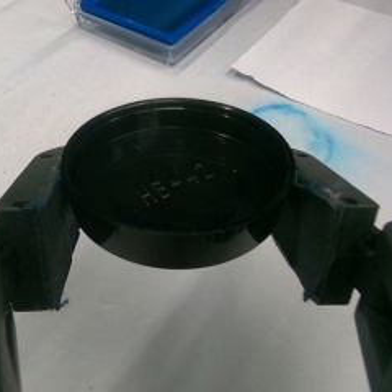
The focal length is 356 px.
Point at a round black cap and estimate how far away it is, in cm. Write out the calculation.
Position in the image: (178, 184)
Edges: (63, 184), (294, 184)
Apparent span = 294 − 63 = 231 px
True span ≈ 5.7 cm
Depth = focal length × true span / apparent span = 356 × 5.7 / 231 = 8.8 cm
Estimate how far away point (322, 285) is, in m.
0.081
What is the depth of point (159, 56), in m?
0.224
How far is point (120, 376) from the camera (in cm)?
12.6
